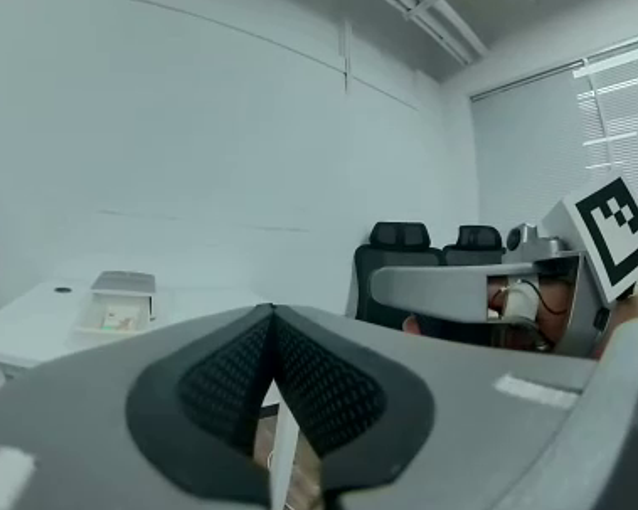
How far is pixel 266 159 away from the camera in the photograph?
1.214m

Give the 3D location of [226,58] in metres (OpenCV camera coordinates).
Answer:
(-0.459, -1.008, 0.989)

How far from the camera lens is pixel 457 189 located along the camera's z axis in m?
2.312

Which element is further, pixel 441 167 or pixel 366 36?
pixel 441 167

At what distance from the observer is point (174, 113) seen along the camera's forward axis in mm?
900

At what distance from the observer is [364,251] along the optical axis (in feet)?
5.356

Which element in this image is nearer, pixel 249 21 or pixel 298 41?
pixel 249 21

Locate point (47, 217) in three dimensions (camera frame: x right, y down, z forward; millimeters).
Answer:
(-1060, -72, 668)

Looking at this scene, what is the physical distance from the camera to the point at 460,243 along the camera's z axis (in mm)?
1795

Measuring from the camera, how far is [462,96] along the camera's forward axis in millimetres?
2135

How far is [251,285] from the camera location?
4.109 feet

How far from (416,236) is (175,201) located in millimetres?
1351

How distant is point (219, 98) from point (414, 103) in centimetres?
180.9

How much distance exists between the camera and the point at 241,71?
105.3 centimetres

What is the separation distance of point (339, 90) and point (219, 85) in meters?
0.837

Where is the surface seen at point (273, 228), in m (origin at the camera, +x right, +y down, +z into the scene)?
(-0.231, -0.134, 1.287)

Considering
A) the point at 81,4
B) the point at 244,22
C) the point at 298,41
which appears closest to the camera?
the point at 81,4

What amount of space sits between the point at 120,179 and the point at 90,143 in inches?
8.13

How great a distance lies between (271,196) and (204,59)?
2.638 feet

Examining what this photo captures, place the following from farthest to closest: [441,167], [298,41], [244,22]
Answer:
[441,167]
[298,41]
[244,22]

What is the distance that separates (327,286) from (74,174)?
140.9 cm

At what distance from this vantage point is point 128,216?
869mm

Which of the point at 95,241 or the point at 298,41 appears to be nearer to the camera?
the point at 95,241
